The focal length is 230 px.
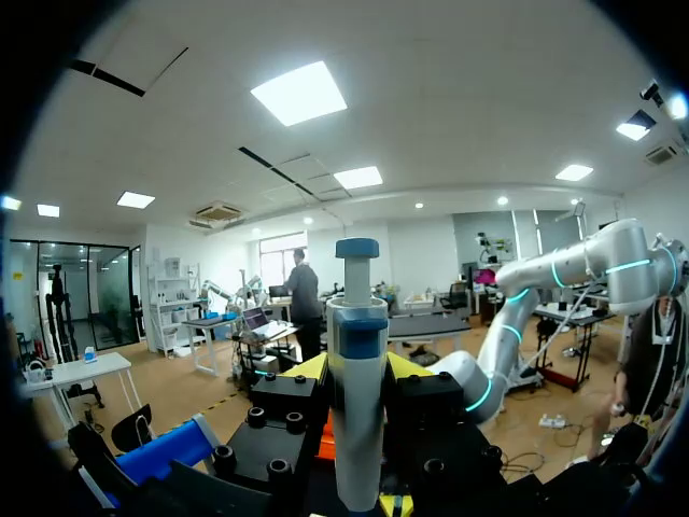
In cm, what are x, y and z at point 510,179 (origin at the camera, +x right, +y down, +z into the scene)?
(261.6, -153.4, 299.7)

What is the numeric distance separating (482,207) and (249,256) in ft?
20.314

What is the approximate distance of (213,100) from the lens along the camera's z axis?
1.135 m

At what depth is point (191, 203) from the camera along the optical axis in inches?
113.97

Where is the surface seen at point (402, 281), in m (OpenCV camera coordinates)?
(1.055, 0.266, 5.161)

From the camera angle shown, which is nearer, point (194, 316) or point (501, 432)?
point (501, 432)

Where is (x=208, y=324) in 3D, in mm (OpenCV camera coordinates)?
(-1985, 736, 2556)

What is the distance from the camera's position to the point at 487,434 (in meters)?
1.159

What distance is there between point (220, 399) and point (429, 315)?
2522 millimetres

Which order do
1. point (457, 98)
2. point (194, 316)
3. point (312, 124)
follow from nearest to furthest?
1. point (457, 98)
2. point (312, 124)
3. point (194, 316)

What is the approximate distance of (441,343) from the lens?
334.5 cm

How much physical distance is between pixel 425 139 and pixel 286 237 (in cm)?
460.1

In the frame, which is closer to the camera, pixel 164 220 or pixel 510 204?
pixel 164 220

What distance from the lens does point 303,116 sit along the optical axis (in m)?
1.572

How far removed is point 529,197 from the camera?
364.2 cm

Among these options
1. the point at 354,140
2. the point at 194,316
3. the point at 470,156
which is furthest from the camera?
the point at 194,316

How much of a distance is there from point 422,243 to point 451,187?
1809 mm

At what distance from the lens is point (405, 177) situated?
319.6 cm

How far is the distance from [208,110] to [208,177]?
4.213 feet

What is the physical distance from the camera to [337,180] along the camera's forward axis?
123.28 inches

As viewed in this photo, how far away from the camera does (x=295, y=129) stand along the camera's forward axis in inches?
71.87

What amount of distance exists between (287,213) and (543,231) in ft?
20.364
